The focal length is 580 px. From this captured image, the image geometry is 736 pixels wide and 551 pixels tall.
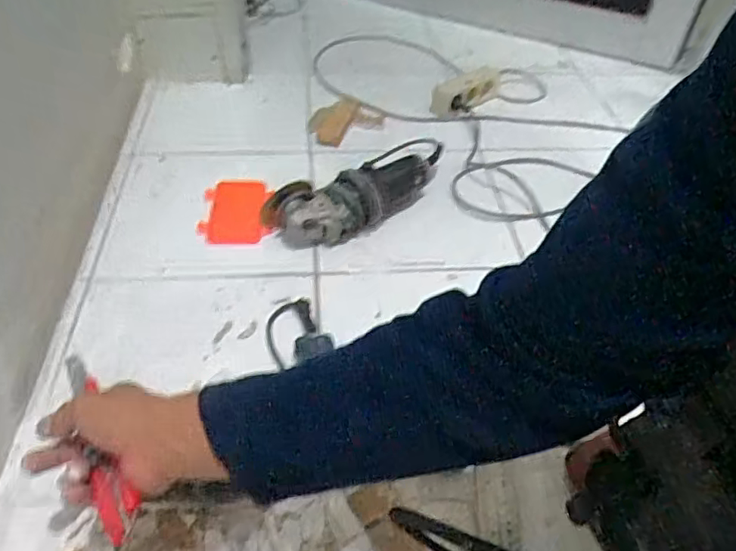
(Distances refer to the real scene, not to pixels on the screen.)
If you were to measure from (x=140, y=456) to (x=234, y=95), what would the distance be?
0.898 meters

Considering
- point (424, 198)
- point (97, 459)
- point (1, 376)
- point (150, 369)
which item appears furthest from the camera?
point (424, 198)

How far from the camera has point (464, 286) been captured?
0.803m

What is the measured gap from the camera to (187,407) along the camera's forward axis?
0.408 m

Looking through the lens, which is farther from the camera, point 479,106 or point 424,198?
point 479,106

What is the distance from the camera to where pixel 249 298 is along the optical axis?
760mm

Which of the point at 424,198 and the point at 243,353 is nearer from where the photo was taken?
the point at 243,353

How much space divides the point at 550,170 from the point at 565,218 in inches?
29.67

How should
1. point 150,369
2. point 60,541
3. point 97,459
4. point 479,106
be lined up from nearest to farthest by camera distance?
point 97,459 → point 60,541 → point 150,369 → point 479,106

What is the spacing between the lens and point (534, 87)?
121.8 centimetres

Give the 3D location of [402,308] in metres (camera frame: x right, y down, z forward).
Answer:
(0.045, 0.043, 0.767)

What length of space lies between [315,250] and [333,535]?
0.397 m

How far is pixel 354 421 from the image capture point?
373 millimetres

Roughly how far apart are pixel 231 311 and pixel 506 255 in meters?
0.510

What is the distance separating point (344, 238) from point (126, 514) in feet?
1.615

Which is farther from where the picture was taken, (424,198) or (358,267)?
(424,198)

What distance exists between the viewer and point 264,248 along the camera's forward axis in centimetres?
83.3

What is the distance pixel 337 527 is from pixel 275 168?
643 millimetres

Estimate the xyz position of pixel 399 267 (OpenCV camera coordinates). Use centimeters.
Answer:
(4.4, -1.2, 81.1)

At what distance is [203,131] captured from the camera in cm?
121.2

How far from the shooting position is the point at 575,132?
111.4cm

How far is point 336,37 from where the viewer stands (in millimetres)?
1339

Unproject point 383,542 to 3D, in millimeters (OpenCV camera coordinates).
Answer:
(14, 247, 539)
